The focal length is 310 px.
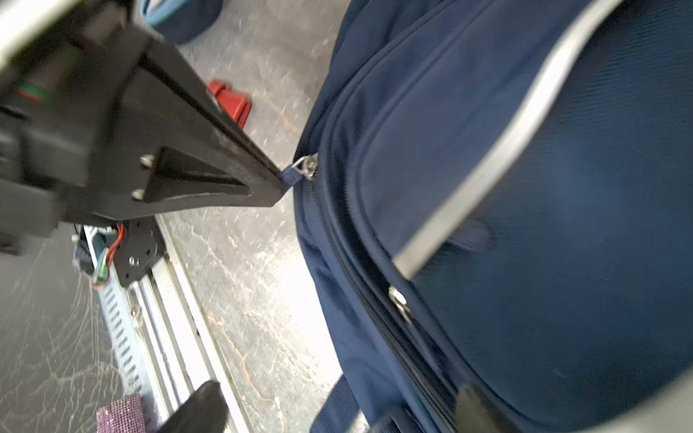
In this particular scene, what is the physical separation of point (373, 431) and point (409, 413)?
0.027 m

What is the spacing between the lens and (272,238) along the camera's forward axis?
0.981ft

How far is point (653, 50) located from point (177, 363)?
415 mm

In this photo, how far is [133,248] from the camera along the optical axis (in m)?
0.364

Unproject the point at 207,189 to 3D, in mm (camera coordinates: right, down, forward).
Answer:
(-68, -12, 153)

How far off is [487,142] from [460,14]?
0.222 feet

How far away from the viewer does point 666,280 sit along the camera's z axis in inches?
5.34

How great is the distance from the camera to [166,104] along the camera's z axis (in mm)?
122

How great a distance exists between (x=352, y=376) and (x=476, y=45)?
0.203 metres

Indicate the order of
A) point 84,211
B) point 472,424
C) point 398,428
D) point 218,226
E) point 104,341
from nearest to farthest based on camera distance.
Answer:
1. point 472,424
2. point 84,211
3. point 398,428
4. point 218,226
5. point 104,341

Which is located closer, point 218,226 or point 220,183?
point 220,183

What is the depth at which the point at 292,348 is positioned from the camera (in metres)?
0.269

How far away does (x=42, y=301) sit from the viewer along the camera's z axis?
43.7 cm

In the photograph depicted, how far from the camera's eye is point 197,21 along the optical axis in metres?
0.386

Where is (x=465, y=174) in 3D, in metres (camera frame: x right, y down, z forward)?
(0.058, -0.019, 0.154)

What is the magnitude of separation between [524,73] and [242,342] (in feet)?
0.946

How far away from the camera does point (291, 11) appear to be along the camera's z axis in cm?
34.6

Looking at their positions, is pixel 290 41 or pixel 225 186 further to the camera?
pixel 290 41

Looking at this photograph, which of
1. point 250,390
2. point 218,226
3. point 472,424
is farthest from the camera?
point 218,226

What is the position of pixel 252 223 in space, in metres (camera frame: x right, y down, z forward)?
(-0.094, 0.007, 0.313)

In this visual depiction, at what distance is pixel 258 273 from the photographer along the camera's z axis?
29.8cm

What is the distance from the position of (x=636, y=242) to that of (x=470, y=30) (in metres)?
0.119

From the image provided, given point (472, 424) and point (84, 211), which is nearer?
point (472, 424)
